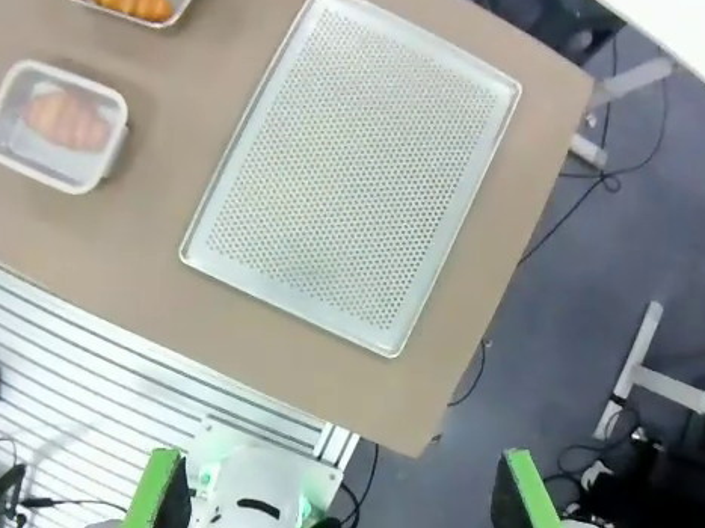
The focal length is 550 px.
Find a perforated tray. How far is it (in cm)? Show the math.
Position in the image: (343, 189)
Edge pixels: (244, 117), (461, 222)
Apparent size = sqrt((461 - 244)**2 + (222 - 117)**2) = 241 px
True size ~ 30.8 cm
Depth = focal length * true size / apparent size = 550 * 30.8 / 241 = 70.3 cm
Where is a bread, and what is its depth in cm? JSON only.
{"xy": [64, 118], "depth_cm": 63.0}
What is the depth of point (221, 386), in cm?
83.6
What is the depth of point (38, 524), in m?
0.826
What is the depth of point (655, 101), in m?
1.595
